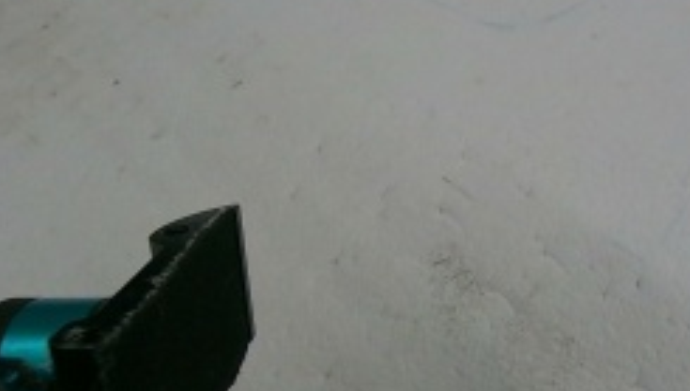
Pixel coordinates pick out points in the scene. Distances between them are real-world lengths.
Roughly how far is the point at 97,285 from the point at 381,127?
98 millimetres

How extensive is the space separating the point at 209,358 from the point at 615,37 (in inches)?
7.28

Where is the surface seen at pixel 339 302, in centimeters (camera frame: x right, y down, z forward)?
(-0.1, 3.0, 17.3)

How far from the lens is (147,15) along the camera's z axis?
0.805ft

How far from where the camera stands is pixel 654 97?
0.19 meters

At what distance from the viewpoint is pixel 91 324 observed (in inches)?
2.78

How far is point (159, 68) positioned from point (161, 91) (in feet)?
0.04

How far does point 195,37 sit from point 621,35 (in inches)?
6.13

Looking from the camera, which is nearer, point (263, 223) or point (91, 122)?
point (263, 223)

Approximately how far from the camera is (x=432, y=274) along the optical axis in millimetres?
173

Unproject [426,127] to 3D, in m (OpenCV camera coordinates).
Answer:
(0.027, -0.022, 0.200)

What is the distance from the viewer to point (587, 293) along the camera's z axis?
163 millimetres

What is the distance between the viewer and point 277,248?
184 millimetres

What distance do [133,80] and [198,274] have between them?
159 millimetres

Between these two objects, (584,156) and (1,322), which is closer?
(1,322)

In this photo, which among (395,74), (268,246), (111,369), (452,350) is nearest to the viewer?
(111,369)

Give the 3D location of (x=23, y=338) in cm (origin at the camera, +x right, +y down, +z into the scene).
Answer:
(-3.7, 1.7, 7.5)

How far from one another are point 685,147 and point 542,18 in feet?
0.23

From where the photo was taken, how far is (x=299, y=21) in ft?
0.77

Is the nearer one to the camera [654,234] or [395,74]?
[654,234]

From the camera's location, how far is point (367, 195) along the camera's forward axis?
190mm

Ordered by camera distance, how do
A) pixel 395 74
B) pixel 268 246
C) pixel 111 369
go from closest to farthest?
pixel 111 369 < pixel 268 246 < pixel 395 74

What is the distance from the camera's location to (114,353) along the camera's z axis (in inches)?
2.66
